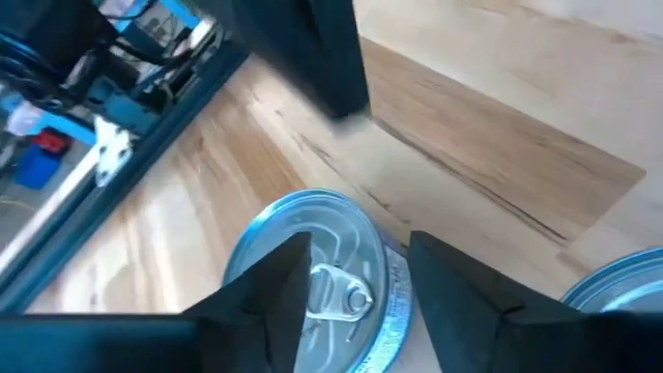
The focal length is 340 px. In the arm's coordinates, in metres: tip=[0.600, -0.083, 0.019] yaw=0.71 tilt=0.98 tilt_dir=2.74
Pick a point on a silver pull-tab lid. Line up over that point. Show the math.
Silver pull-tab lid: at (346, 305)
Where the gripper would land: (386, 259)
Error right in the picture ≈ -0.019 m
Error up in the picture ≈ -0.014 m
Picture right, in the arm's axes = (cos(yaw), sin(yaw)) = (cos(0.71), sin(0.71)) = (0.758, 0.652)
Picture up, in the arm's axes = (-sin(yaw), cos(yaw)) = (-0.652, 0.758)
Move = error right × picture right + error up × picture up = -0.019 × (0.758, 0.652) + (-0.014) × (-0.652, 0.758) = (-0.005, -0.023) m
New position = tip + move = (0.600, -0.083) + (-0.005, -0.023) = (0.595, -0.106) m
Length of the move = √((-0.005)² + (-0.023)²) = 0.024 m
Lined up before the move (within 0.02 m)? 0.024 ≥ 0.02, so no
